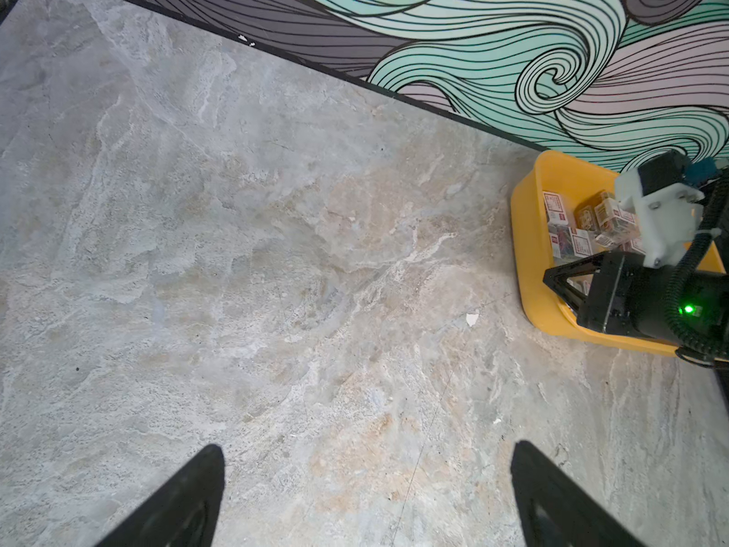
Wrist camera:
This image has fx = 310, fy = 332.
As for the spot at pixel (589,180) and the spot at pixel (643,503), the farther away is the spot at pixel (589,180).
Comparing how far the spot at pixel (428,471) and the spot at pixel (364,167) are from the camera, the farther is the spot at pixel (364,167).
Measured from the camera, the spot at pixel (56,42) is 13.2 in away.
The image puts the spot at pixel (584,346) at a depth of 16.4 in.
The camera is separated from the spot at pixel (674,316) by 8.9 in.
